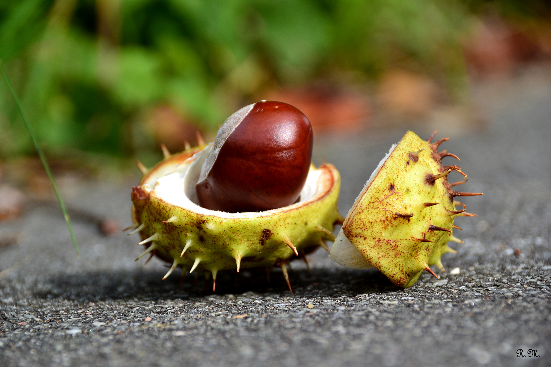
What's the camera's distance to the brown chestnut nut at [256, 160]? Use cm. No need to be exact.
17
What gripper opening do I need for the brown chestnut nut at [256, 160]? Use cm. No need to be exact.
3
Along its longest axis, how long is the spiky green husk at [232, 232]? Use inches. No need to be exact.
2
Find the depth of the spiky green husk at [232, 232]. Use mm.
164
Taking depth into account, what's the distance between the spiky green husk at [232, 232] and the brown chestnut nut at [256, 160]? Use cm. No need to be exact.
2
